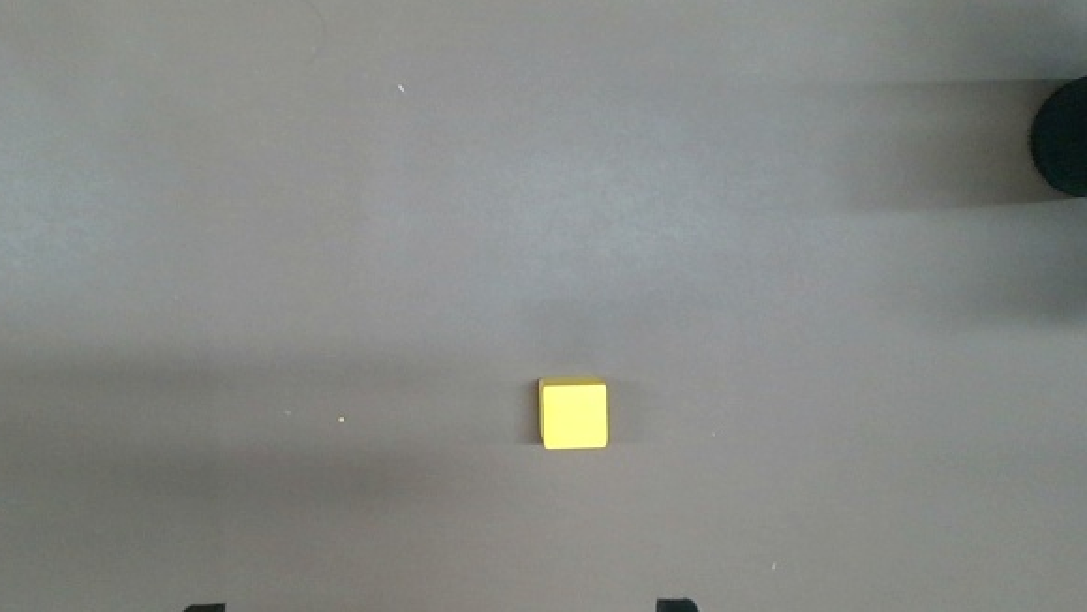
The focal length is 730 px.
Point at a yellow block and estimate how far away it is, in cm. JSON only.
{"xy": [571, 402], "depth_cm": 56.2}
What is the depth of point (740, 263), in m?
0.596
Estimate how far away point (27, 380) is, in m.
0.611
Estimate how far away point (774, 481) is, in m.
0.615
